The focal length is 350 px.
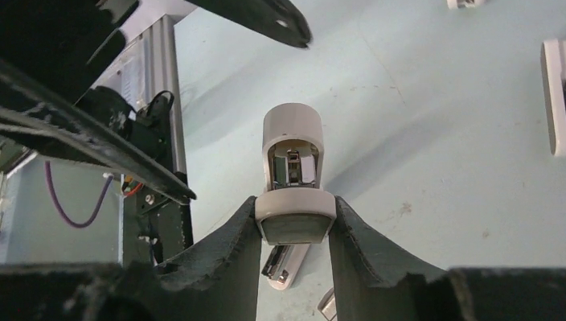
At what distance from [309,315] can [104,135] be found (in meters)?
0.294

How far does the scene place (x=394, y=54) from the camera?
393mm

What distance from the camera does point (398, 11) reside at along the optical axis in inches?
16.15

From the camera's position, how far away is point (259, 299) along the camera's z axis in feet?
1.241

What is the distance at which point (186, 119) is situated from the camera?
554 millimetres

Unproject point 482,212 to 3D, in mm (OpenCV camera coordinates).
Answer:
(174, 45, 292)

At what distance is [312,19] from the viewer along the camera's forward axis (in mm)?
482

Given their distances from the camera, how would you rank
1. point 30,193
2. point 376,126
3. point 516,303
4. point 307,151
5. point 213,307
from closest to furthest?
point 516,303
point 213,307
point 307,151
point 376,126
point 30,193

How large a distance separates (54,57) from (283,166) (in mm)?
99

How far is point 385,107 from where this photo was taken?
0.376 m

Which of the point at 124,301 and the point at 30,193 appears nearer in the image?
the point at 124,301

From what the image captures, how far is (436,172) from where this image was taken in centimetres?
32.4

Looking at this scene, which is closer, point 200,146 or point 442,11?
point 442,11

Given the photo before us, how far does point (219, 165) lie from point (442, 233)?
295 millimetres

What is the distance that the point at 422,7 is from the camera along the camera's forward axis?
39.4 centimetres

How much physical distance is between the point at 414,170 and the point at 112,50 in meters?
0.280

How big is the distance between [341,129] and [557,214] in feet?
0.708

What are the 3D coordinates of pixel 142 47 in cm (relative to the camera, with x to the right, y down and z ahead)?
(-28.1, -22.7, 70.3)

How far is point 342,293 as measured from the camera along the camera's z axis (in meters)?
0.111

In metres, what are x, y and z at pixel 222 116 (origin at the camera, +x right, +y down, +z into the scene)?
(-0.088, -0.065, 0.511)

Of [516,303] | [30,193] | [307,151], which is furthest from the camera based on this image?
[30,193]

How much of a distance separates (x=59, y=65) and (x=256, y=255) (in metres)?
0.107

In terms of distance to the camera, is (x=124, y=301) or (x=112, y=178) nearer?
(x=124, y=301)
